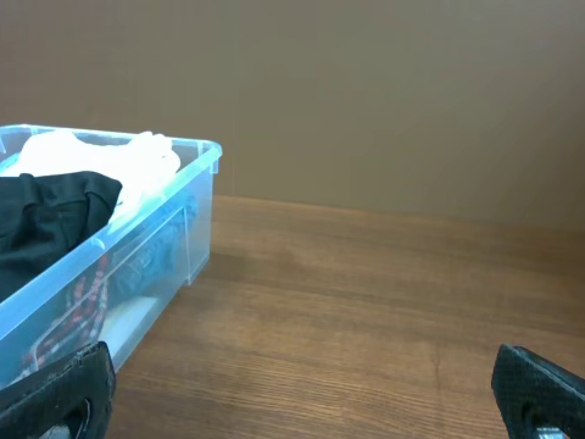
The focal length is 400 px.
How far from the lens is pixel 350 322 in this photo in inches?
15.28

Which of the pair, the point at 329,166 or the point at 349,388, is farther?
the point at 329,166

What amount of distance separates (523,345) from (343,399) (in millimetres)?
189

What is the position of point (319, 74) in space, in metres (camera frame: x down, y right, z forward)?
(-0.200, 0.039, 0.545)

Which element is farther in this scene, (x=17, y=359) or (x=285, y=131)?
(x=285, y=131)

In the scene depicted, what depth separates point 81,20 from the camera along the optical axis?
575mm

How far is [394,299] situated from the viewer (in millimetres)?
422

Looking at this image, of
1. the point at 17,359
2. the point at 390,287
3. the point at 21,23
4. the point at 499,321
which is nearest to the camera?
the point at 17,359

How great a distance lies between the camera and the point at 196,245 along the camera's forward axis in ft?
1.441

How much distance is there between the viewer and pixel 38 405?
7.0cm

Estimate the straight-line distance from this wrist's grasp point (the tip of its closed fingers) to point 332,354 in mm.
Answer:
270

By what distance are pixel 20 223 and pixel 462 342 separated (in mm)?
367

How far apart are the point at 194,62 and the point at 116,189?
338 mm

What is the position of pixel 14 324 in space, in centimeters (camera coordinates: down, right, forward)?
(4.9, -13.0, 19.0)

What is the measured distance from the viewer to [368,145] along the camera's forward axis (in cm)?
57.8

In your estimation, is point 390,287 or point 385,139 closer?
point 390,287

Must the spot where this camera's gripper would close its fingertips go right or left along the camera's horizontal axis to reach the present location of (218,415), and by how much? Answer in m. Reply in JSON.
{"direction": "left", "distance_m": 0.059}

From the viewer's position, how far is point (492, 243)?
1.775 ft

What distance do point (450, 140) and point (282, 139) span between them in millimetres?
246

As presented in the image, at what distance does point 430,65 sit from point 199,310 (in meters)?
0.418

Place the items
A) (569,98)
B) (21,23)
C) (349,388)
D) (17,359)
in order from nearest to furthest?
(17,359) < (349,388) < (569,98) < (21,23)

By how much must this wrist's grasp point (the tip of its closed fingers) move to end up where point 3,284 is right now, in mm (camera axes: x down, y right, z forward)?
(1, -164, 130)

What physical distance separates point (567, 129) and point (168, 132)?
580 millimetres

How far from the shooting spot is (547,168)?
0.542 metres

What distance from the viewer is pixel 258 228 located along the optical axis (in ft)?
1.836

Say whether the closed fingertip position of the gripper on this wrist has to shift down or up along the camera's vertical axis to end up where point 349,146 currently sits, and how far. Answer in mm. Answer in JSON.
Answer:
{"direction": "up", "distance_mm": 142}

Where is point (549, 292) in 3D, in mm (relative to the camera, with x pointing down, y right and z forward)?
(84, 297, 439)
